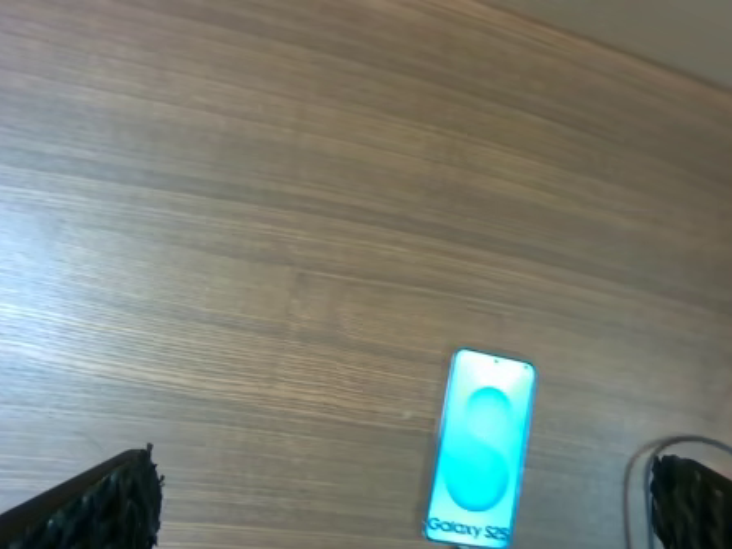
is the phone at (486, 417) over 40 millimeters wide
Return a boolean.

true

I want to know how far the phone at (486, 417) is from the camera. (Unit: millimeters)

416 millimeters

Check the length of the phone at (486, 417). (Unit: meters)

0.145 meters

